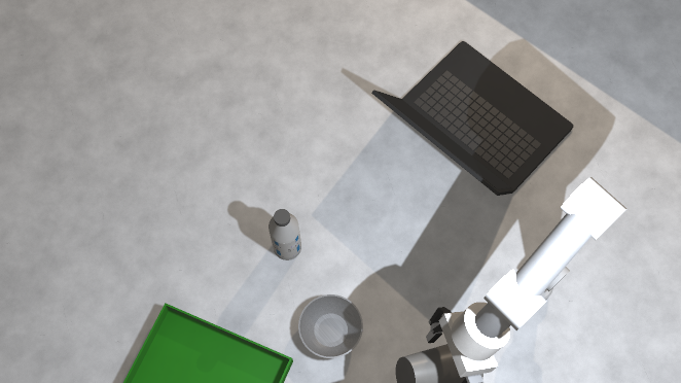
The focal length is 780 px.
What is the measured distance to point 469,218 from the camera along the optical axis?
1.599m

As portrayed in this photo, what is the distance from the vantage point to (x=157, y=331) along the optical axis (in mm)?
1503

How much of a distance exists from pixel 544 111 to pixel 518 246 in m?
0.313

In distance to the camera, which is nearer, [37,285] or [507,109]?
[37,285]

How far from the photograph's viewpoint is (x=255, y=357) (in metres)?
1.484

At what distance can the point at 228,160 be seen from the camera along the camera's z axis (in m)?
1.648

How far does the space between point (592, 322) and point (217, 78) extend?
94.1 cm

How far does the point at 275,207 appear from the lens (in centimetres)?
160.7

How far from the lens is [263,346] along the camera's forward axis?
4.791 feet

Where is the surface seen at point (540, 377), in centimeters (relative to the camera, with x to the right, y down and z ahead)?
(38.2, 35.5, 147.5)

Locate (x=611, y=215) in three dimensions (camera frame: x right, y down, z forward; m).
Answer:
(0.328, 0.029, 0.937)

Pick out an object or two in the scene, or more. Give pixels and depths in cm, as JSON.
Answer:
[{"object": "laptop", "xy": [481, 118], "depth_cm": 167.4}, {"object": "cup", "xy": [428, 373], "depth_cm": 112.8}, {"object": "bowl", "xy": [330, 326], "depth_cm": 150.7}]

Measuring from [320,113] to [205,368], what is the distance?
0.590 meters

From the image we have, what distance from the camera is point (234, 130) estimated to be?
5.496 ft

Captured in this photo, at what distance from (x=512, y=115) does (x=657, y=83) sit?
0.343 meters

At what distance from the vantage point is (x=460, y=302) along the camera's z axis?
1.531 metres
